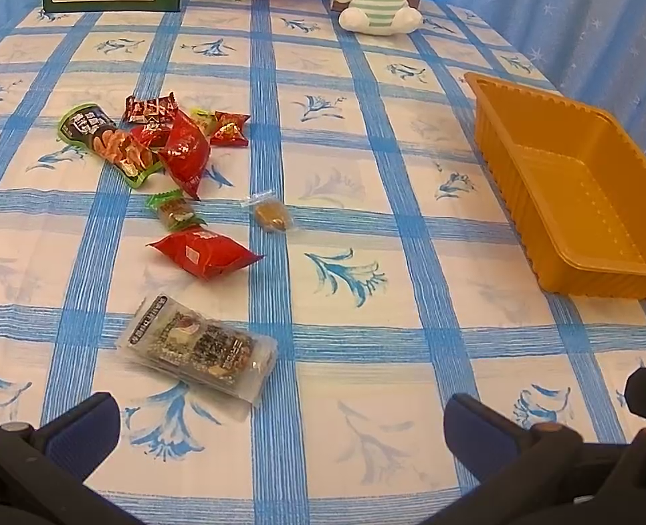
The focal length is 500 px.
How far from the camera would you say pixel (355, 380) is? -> It's roughly 0.301m from the lens.
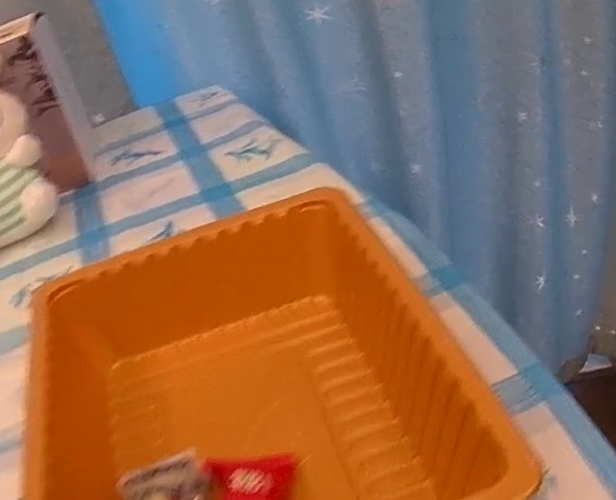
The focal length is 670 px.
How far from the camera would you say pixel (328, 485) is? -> It's roughly 0.340m from the lens.
